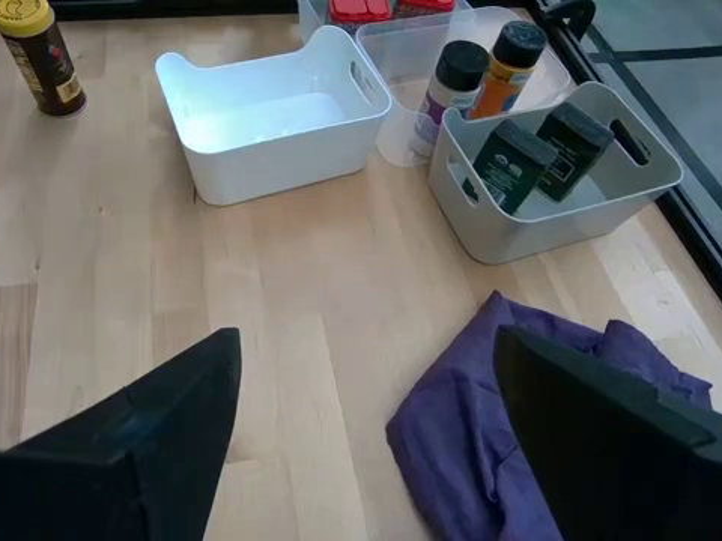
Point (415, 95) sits 59 centimetres from the camera.
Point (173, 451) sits 7 centimetres from the camera.
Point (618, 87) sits 232 centimetres from the camera.
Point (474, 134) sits 49 centimetres from the camera.
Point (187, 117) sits 50 centimetres from the camera.
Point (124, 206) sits 45 centimetres from the camera.
